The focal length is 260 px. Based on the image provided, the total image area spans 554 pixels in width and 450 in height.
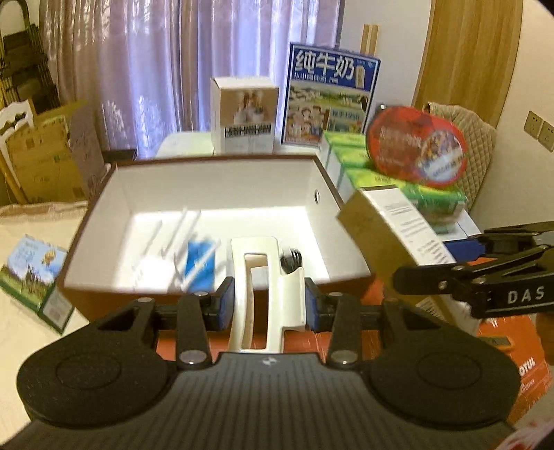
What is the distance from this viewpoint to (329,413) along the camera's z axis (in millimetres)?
41

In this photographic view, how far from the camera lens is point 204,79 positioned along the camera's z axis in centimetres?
129.8

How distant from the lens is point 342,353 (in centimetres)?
6.1

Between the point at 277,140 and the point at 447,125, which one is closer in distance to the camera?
the point at 447,125

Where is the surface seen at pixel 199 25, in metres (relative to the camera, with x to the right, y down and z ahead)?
(-0.372, -1.036, 1.057)

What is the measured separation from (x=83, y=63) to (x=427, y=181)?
1.827 meters

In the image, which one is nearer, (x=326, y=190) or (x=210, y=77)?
(x=326, y=190)

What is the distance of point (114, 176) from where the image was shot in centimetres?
36.3

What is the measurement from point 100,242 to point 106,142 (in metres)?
1.578

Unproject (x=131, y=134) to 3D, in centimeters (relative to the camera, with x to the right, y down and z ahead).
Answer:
(-92.7, -57.0, 149.2)

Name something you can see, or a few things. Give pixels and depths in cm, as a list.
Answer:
- open storage box [221, 166]: 40.7 cm

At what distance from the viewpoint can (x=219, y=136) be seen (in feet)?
1.851

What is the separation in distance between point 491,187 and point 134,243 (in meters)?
1.273

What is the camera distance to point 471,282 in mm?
105

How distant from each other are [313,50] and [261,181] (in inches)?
14.26

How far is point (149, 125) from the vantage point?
1467mm

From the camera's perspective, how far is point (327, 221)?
38.3cm

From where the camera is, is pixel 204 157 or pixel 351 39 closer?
pixel 204 157
